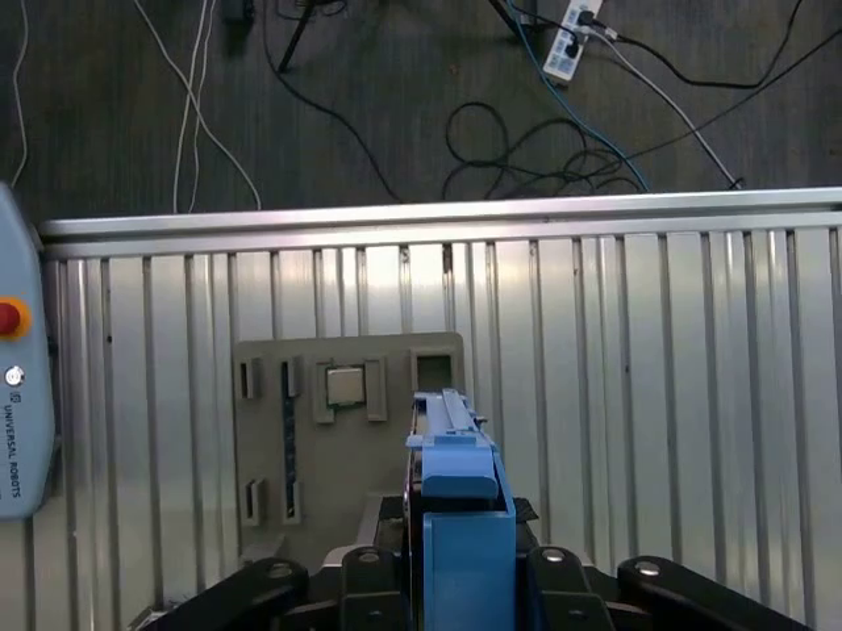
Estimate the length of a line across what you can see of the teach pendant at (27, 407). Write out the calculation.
Real size ≈ 25.0 cm
Endpoints: (27, 229), (27, 517)
Apparent size = 517 - 229 = 288 px
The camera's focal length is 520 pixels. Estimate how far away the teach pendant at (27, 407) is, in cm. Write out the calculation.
Depth = focal length · real size / apparent size = 520 · 25.0 / 288 = 45.1 cm
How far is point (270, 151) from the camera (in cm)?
132.8
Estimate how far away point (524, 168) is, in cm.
132.4
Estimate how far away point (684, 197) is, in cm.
48.0
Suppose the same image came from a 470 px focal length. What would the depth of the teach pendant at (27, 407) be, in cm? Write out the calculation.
Depth = focal length · real size / apparent size = 470 · 25.0 / 288 = 40.8 cm
